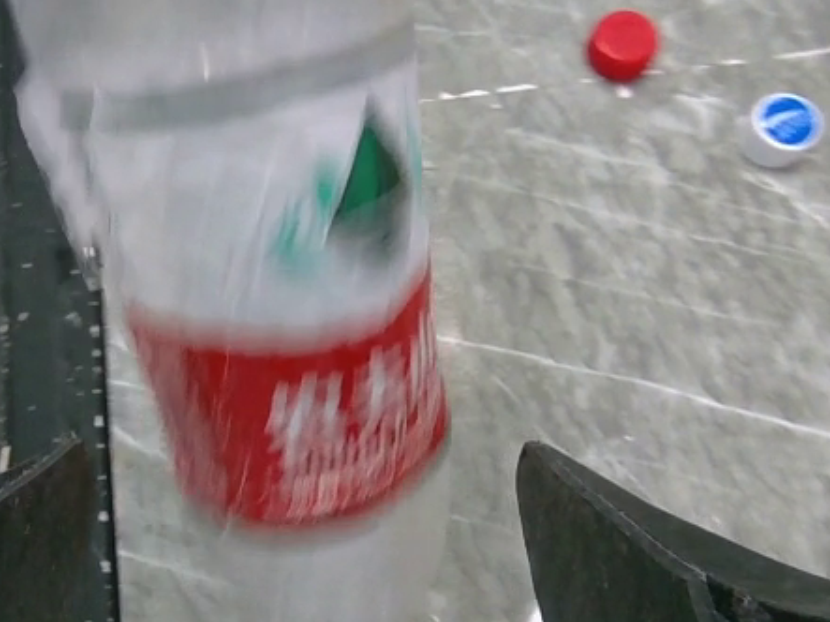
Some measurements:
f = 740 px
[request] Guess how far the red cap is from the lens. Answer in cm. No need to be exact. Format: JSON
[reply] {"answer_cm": 34}
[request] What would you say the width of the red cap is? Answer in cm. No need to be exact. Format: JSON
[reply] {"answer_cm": 3}
